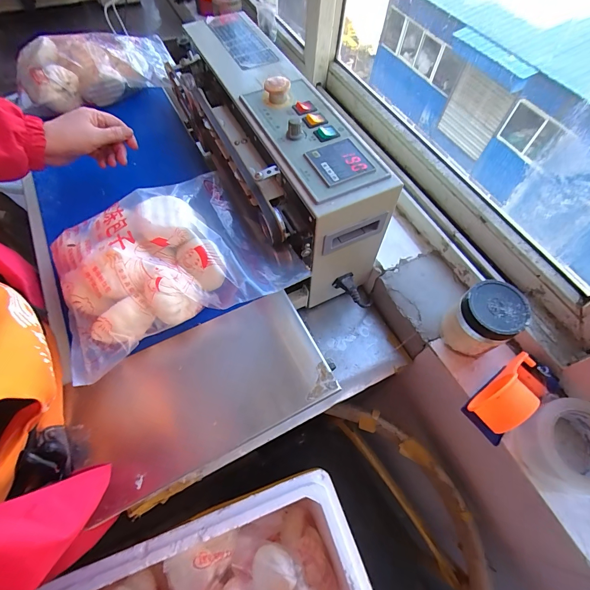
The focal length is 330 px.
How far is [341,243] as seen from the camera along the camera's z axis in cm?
47.2

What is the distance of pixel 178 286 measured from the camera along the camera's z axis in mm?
383

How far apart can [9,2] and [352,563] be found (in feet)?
6.05

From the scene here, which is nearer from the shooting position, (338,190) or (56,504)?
(56,504)

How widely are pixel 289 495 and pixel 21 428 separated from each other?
0.40 m

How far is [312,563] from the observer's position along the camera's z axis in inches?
22.67

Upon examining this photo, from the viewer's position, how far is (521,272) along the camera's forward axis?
533 mm

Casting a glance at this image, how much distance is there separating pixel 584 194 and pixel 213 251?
1.617ft

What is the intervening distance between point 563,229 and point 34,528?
2.219 ft

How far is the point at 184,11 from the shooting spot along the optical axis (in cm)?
114.5

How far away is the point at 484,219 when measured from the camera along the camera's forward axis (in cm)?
56.5

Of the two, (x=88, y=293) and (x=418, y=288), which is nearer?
(x=88, y=293)

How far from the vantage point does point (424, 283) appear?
58.4 centimetres

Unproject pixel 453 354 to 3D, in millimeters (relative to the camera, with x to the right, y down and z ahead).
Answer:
(252, 95, 520)

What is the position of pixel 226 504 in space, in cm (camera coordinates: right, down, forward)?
(-10.9, 33.7, 52.5)

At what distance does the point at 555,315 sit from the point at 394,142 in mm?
453

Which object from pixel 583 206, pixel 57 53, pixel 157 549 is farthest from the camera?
pixel 57 53

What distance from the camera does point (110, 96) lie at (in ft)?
2.19

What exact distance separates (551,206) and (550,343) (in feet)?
0.66

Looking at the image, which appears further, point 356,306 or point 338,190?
point 356,306

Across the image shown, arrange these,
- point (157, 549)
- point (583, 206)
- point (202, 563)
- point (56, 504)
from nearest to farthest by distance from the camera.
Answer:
point (56, 504), point (583, 206), point (157, 549), point (202, 563)

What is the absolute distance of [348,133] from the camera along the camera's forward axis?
1.527 ft

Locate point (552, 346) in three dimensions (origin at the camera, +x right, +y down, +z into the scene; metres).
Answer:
(0.385, 0.077, 0.489)
